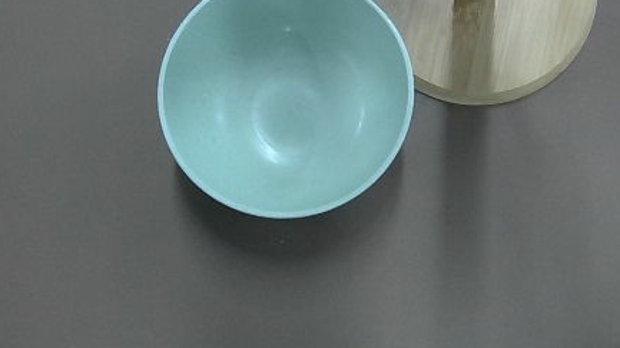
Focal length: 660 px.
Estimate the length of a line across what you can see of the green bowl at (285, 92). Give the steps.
Physical size ≈ 13.3 cm
Edge pixels: (158, 93), (413, 93)
Size in pixels = 413 - 158 = 255 px
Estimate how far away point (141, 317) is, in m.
0.382
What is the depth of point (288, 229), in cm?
39.0
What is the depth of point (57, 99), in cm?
40.3
